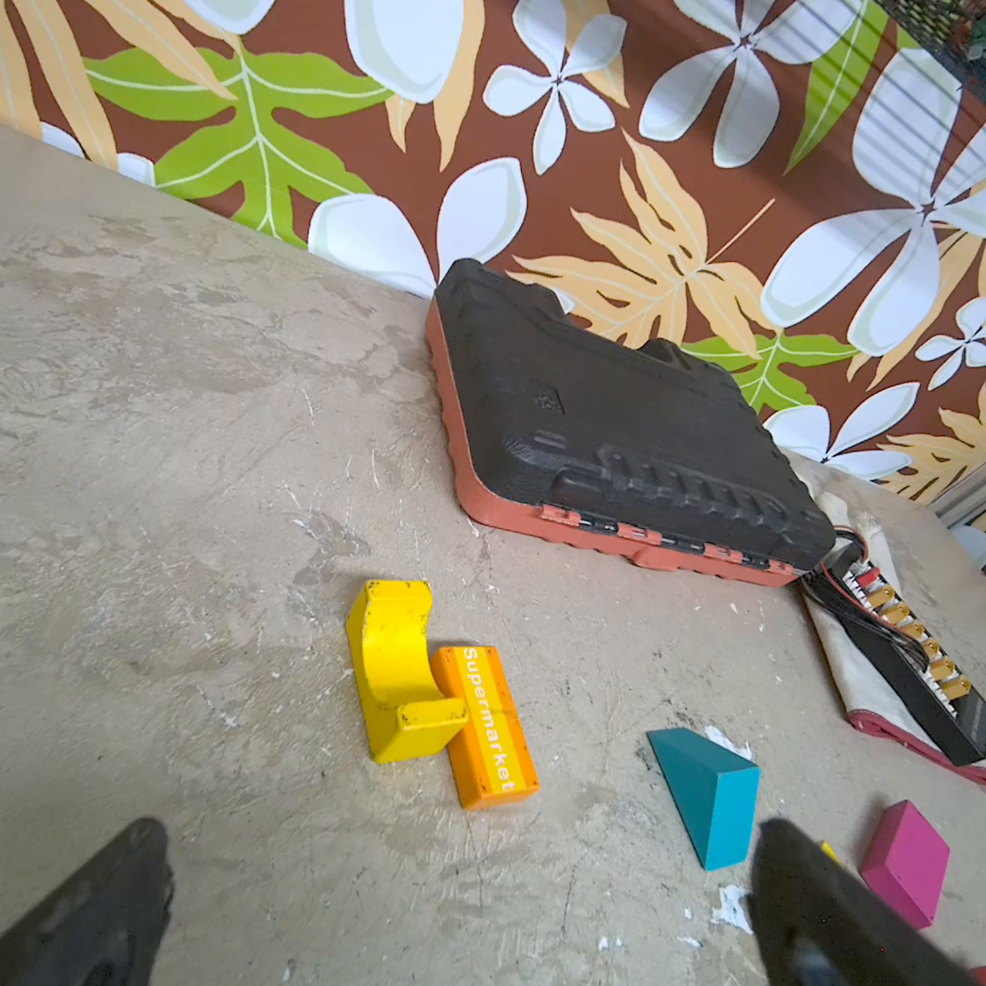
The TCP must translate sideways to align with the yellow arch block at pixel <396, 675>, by twenty-three millimetres left.
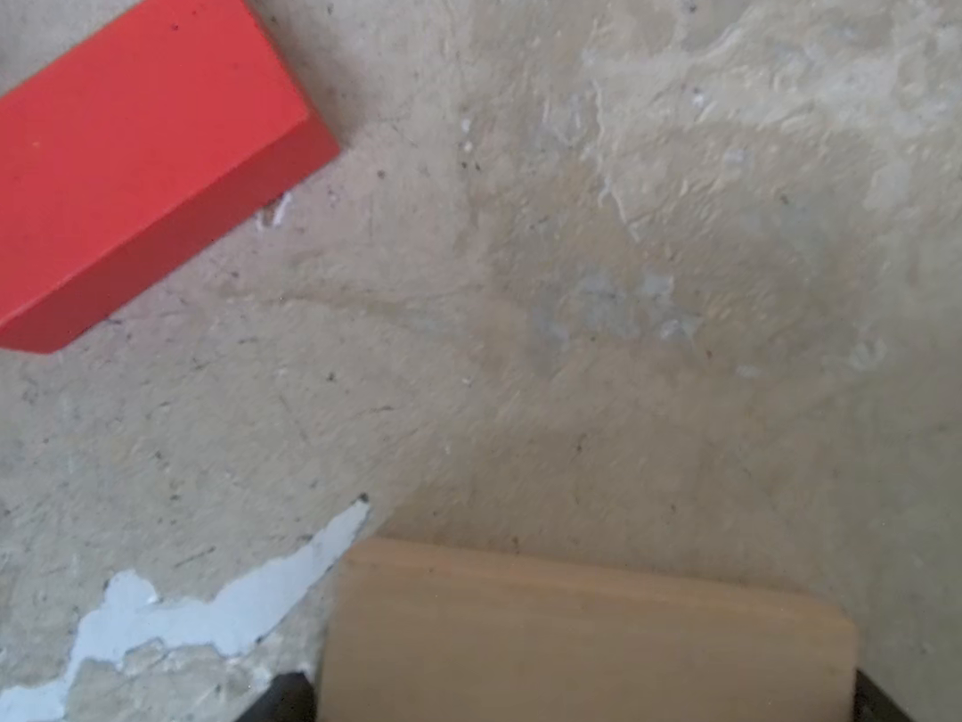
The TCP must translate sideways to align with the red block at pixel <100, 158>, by seventy millimetres left.
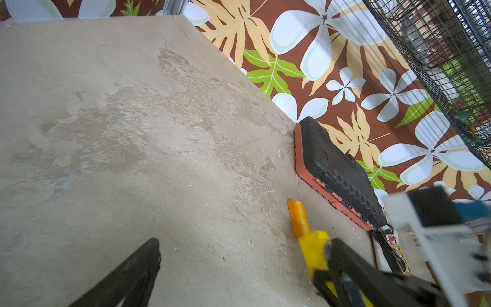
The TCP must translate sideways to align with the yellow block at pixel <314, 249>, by eighty-seven millimetres right.
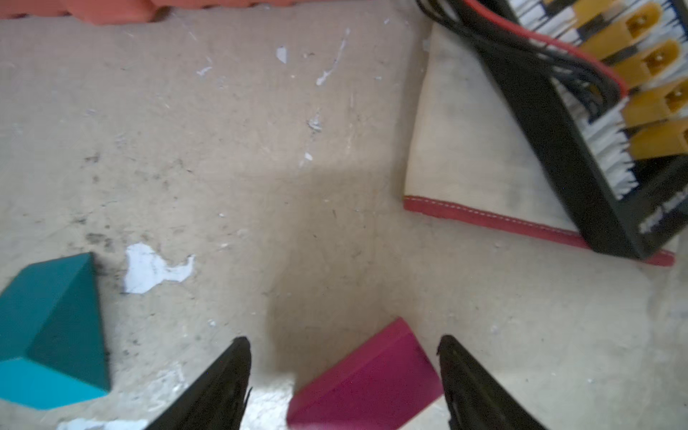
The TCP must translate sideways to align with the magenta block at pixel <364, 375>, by ten millimetres right.
